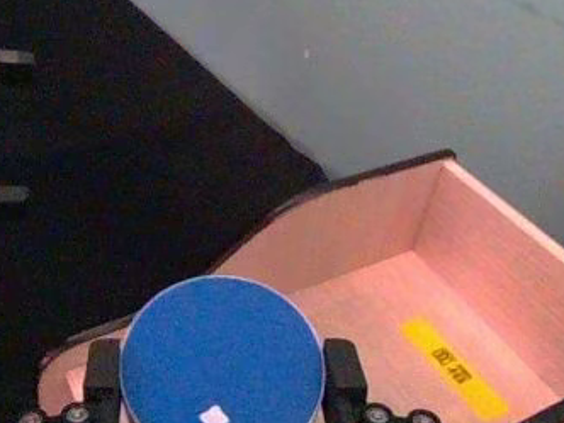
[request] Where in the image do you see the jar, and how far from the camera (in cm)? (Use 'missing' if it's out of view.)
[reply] (219, 366), 16 cm
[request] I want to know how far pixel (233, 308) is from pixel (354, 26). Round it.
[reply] About 32 cm apart.
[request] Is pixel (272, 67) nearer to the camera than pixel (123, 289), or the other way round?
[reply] Pixel (123, 289), by the look of it.
